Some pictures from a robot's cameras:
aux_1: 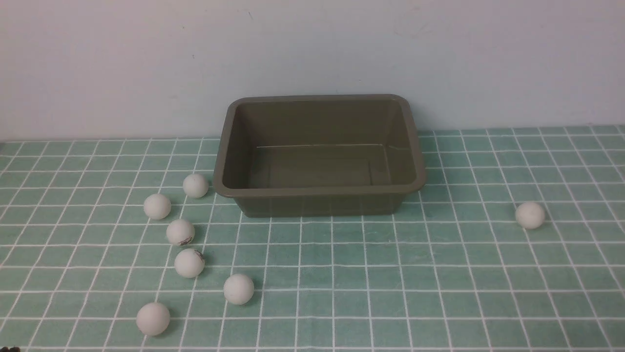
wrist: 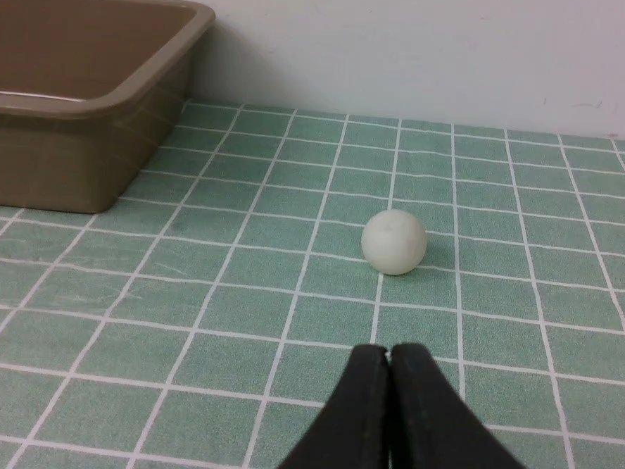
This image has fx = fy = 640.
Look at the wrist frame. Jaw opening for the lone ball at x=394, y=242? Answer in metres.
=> 0.041 meters
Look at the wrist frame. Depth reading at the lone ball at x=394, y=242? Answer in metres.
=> 0.380 meters
